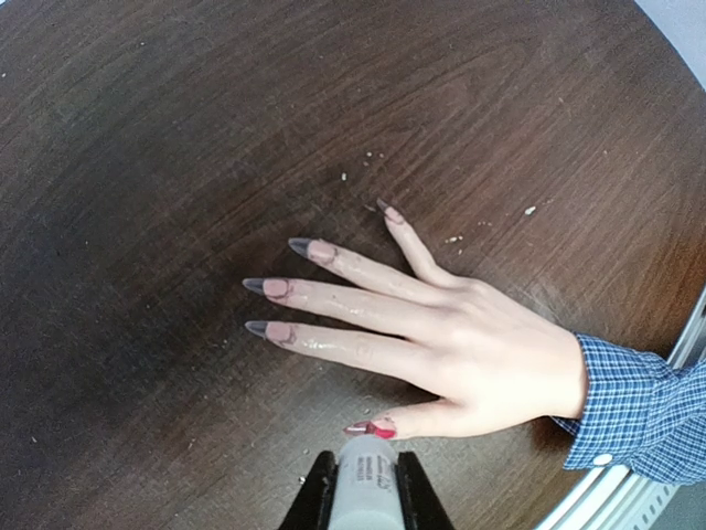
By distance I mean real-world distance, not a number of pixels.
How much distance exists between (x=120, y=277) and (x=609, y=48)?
455mm

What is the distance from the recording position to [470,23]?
242mm

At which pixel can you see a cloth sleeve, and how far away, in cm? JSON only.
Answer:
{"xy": [645, 403], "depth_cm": 17.2}

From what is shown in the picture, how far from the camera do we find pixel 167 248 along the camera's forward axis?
19.8cm

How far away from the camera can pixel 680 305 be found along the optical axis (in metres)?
0.24

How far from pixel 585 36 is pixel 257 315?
1.220 feet

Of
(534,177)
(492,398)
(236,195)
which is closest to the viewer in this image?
(492,398)

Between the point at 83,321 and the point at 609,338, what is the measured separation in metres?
0.36

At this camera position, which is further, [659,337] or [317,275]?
[659,337]

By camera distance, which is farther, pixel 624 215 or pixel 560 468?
pixel 624 215

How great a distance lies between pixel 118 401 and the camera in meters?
0.18

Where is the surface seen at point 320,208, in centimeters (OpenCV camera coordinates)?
(-2.5, -3.9, 21.2)

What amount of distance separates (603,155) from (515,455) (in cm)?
23.7

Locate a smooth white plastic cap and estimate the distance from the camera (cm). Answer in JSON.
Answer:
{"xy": [366, 480], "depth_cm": 7.4}

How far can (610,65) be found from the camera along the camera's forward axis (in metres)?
0.26

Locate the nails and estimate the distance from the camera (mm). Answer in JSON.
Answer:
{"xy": [275, 288], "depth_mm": 167}

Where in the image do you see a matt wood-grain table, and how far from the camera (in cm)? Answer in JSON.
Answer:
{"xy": [166, 133], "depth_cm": 20.4}

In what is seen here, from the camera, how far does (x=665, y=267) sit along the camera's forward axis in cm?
24.5

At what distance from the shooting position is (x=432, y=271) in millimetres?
201

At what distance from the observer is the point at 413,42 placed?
0.762ft

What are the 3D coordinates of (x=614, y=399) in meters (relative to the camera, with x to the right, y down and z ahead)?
(0.145, 0.071, 0.173)
